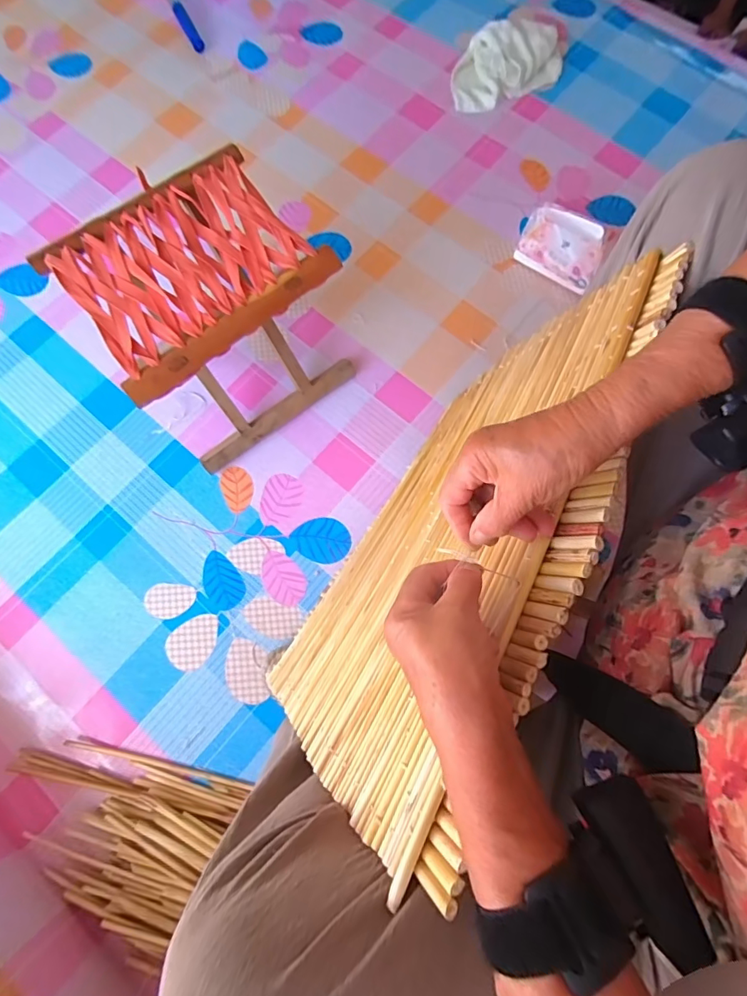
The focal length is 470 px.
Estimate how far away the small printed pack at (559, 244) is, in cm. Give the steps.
Edge pixels: (522, 223), (600, 263)
Real size ~ 14.8 cm
Size in the image = sqrt((600 - 522)**2 + (263 - 223)**2) = 88 px
Depth = focal length * real size / size in the image = 470 * 14.8 / 88 = 79.0 cm
